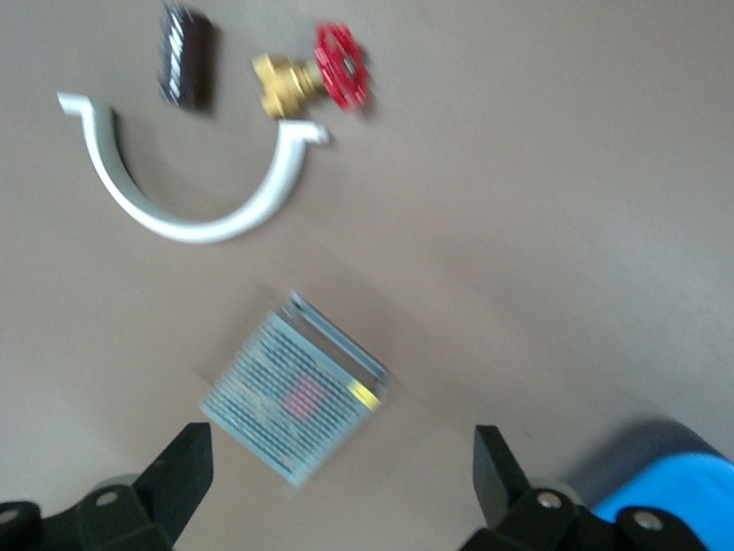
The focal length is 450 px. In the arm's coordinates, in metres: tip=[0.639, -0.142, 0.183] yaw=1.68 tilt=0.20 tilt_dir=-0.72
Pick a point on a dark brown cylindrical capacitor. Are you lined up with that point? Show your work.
Dark brown cylindrical capacitor: pixel (185, 79)
Where the gripper would land: (393, 306)
Error right in the image ~ -0.141 m
Error up in the image ~ 0.167 m
Image right, in the arm's axes = (cos(yaw), sin(yaw)) = (cos(1.68), sin(1.68)) = (-0.109, 0.994)
Image up, in the arm's axes = (-sin(yaw), cos(yaw)) = (-0.994, -0.109)
Move = error right * image right + error up * image up = -0.141 * (-0.109, 0.994) + 0.167 * (-0.994, -0.109) = (-0.151, -0.158) m
New position = tip + move = (0.639, -0.142) + (-0.151, -0.158) = (0.488, -0.300) m
Length of the move = sqrt((-0.151)**2 + (-0.158)**2) = 0.219 m
Lined up (within 0.02 m)? 0.219 >= 0.02, so no
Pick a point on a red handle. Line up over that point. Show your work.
Red handle: pixel (337, 52)
Where the gripper would land: (393, 306)
Error right in the image ~ -0.028 m
Error up in the image ~ 0.173 m
Image right, in the arm's axes = (cos(yaw), sin(yaw)) = (cos(1.68), sin(1.68)) = (-0.109, 0.994)
Image up, in the arm's axes = (-sin(yaw), cos(yaw)) = (-0.994, -0.109)
Move = error right * image right + error up * image up = -0.028 * (-0.109, 0.994) + 0.173 * (-0.994, -0.109) = (-0.169, -0.047) m
New position = tip + move = (0.639, -0.142) + (-0.169, -0.047) = (0.470, -0.189) m
Length of the move = sqrt((-0.169)**2 + (-0.047)**2) = 0.175 m
Already lined up (within 0.02 m)? 0.175 >= 0.02, so no
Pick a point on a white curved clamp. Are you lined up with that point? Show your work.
White curved clamp: pixel (98, 119)
Where the gripper would land: (393, 306)
Error right in the image ~ -0.218 m
Error up in the image ~ 0.146 m
Image right, in the arm's axes = (cos(yaw), sin(yaw)) = (cos(1.68), sin(1.68)) = (-0.109, 0.994)
Image up, in the arm's axes = (-sin(yaw), cos(yaw)) = (-0.994, -0.109)
Move = error right * image right + error up * image up = -0.218 * (-0.109, 0.994) + 0.146 * (-0.994, -0.109) = (-0.121, -0.233) m
New position = tip + move = (0.639, -0.142) + (-0.121, -0.233) = (0.518, -0.375) m
Length of the move = sqrt((-0.121)**2 + (-0.233)**2) = 0.263 m
Lined up (within 0.02 m)? 0.263 >= 0.02, so no
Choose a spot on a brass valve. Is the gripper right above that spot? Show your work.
Brass valve: pixel (291, 85)
Where the gripper would land: (393, 306)
Error right in the image ~ -0.062 m
Error up in the image ~ 0.159 m
Image right, in the arm's axes = (cos(yaw), sin(yaw)) = (cos(1.68), sin(1.68)) = (-0.109, 0.994)
Image up, in the arm's axes = (-sin(yaw), cos(yaw)) = (-0.994, -0.109)
Move = error right * image right + error up * image up = -0.062 * (-0.109, 0.994) + 0.159 * (-0.994, -0.109) = (-0.151, -0.079) m
New position = tip + move = (0.639, -0.142) + (-0.151, -0.079) = (0.488, -0.221) m
Length of the move = sqrt((-0.151)**2 + (-0.079)**2) = 0.170 m
Lined up (within 0.02 m)? 0.170 >= 0.02, so no
